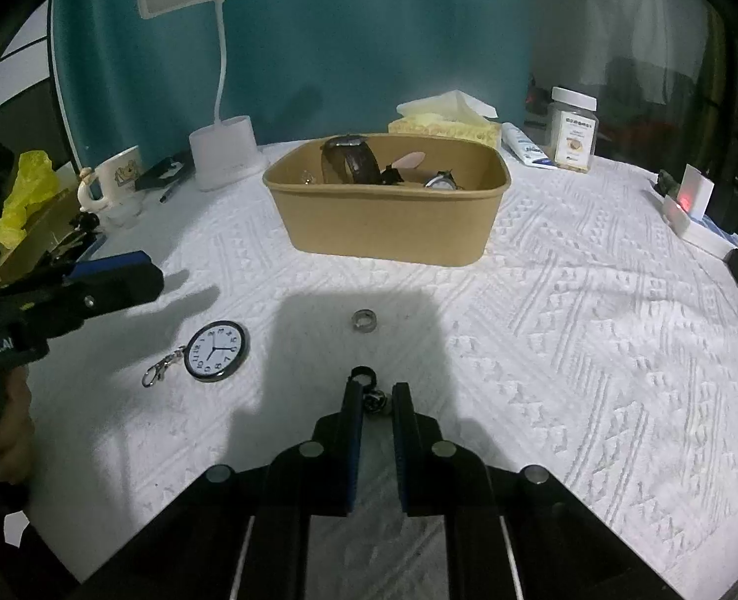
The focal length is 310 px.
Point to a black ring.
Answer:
[362, 376]

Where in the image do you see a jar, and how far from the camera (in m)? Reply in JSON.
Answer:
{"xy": [573, 128], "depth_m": 0.277}

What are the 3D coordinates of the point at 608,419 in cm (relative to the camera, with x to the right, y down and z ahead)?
(11.6, 5.7, 10.3)

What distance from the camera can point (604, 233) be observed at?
21.0cm

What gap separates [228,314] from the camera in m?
0.17

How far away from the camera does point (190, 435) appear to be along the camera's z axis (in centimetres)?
11.9

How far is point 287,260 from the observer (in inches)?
8.23

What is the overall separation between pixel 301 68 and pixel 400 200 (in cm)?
36.6

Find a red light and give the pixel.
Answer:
(687, 203)

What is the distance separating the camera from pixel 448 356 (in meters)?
0.14

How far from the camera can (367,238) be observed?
188 millimetres

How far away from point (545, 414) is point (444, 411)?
4.9cm

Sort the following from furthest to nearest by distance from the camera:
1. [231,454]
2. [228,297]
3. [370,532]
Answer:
[228,297] > [231,454] > [370,532]

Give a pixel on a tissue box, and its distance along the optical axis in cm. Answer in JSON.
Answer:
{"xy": [443, 124], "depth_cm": 27.8}

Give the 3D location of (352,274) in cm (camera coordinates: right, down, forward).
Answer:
(-1.0, -1.6, 19.1)

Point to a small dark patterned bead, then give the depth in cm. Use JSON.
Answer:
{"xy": [376, 401], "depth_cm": 12.5}

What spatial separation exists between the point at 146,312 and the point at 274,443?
15.4 centimetres

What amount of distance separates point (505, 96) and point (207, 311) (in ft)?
1.50

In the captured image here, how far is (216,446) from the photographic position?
116 millimetres

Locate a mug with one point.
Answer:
(116, 178)

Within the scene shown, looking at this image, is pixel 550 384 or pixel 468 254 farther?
pixel 468 254

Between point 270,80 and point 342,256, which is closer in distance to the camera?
point 342,256

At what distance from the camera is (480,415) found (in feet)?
0.39
